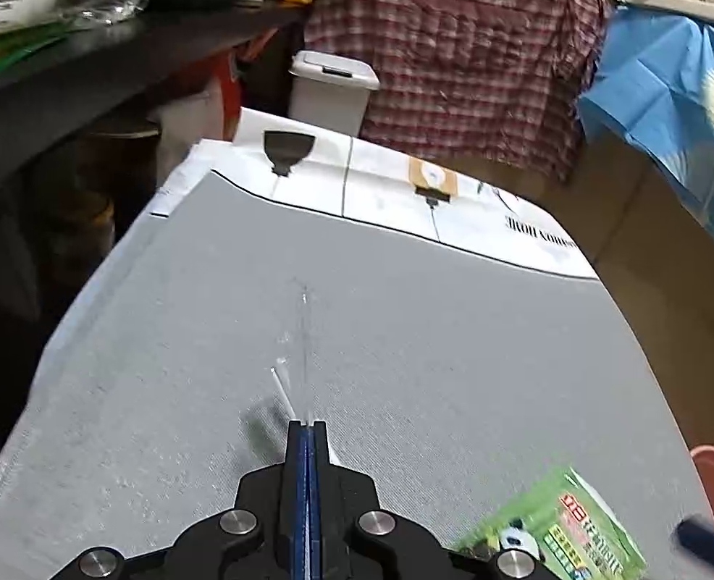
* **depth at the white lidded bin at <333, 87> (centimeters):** 89
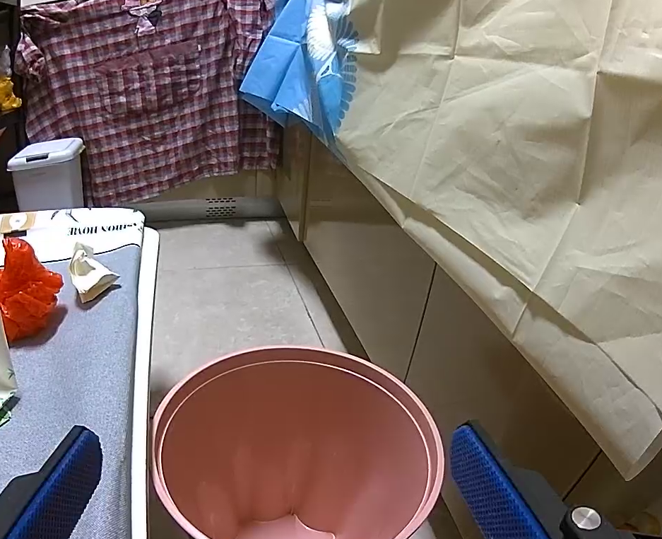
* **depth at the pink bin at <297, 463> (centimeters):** 49
